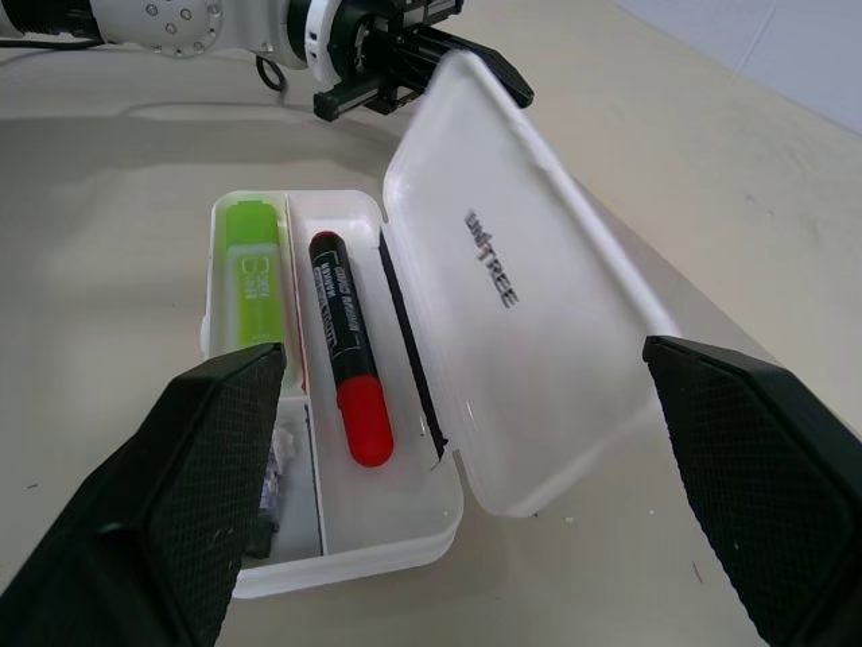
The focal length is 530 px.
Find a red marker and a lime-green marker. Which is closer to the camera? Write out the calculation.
Red marker: pixel (364, 414), depth ≈ 20.4 cm
Lime-green marker: pixel (256, 309), depth ≈ 22.6 cm
Depths: 20.4 < 22.6
Closer to the camera: red marker
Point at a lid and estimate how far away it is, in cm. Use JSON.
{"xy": [531, 310], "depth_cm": 17.0}
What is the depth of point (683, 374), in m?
0.089
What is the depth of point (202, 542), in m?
0.064
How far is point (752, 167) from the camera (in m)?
0.467
